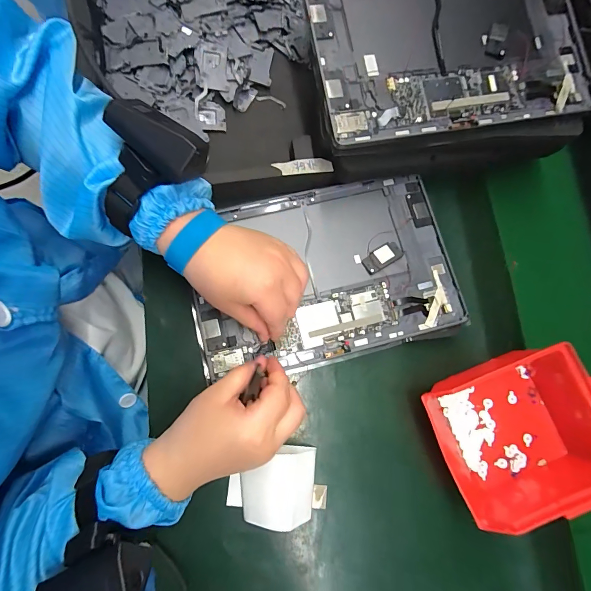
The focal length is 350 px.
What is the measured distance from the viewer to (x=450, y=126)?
312 millimetres

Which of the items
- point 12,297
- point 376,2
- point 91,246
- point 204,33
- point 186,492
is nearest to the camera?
point 12,297

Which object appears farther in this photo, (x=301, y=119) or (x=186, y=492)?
(x=301, y=119)

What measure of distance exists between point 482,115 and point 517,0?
0.434 feet

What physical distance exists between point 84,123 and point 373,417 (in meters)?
0.352

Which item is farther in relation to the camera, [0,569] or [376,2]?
[376,2]

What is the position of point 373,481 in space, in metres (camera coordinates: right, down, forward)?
(0.075, 0.182, 0.340)

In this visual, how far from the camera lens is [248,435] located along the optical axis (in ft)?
0.789

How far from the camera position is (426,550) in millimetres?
334

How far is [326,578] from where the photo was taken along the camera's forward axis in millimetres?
318

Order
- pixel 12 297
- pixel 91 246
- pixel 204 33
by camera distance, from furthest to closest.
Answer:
pixel 91 246 → pixel 204 33 → pixel 12 297

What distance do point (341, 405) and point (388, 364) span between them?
2.47 inches

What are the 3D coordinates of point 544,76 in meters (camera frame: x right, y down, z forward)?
(0.231, -0.205, 0.332)

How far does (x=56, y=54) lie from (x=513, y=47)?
38.2 centimetres

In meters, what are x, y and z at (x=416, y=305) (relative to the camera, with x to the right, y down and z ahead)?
(0.119, 0.010, 0.346)

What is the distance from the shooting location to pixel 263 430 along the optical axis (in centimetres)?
24.2

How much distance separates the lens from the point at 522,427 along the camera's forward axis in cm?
35.1

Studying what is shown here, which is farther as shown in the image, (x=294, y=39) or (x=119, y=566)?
(x=294, y=39)

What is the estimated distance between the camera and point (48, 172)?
0.251m

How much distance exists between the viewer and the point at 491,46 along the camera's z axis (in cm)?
32.9

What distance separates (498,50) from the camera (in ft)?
1.072

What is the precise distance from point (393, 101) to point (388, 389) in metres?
0.271

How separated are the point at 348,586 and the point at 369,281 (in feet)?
0.931
